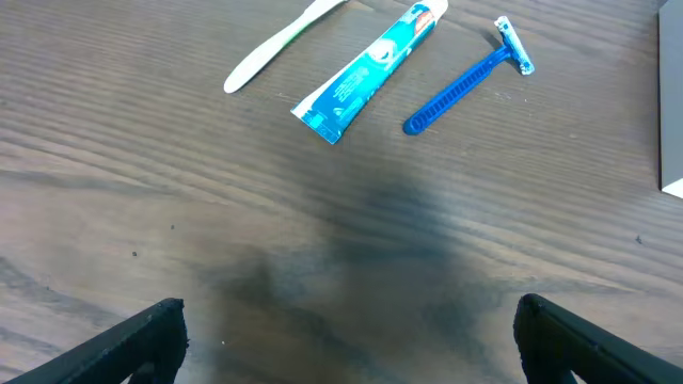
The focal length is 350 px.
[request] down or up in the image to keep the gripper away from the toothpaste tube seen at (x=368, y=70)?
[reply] down
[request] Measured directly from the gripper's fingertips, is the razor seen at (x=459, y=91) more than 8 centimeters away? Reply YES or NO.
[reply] YES
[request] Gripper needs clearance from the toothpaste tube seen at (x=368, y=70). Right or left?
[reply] left
